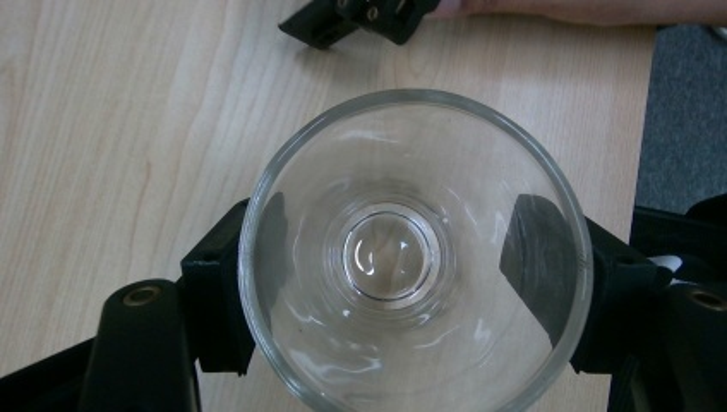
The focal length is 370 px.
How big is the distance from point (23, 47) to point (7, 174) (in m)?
0.073

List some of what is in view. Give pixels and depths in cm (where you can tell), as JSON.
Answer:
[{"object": "wooden table", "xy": [103, 129], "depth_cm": 20.1}, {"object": "clear drinking glass", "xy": [403, 258]}]

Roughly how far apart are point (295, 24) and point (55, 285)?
0.180 meters

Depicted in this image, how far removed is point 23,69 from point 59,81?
0.071 ft

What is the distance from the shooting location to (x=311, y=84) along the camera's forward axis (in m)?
0.203

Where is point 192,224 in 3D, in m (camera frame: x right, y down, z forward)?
(-0.089, 0.009, 0.193)

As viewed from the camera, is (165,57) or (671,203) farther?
(671,203)

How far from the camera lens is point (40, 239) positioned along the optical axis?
194mm

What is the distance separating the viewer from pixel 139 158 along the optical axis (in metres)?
0.198

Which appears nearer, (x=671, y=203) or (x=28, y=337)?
(x=28, y=337)

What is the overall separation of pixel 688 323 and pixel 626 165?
166 mm

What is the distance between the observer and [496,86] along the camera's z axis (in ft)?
0.658

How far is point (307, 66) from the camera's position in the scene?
8.04 inches

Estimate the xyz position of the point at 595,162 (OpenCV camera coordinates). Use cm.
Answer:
(12.2, -2.3, 19.5)

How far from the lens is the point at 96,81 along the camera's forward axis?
205mm

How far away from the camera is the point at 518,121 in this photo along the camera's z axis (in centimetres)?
19.8

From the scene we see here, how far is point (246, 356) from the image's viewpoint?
0.077m
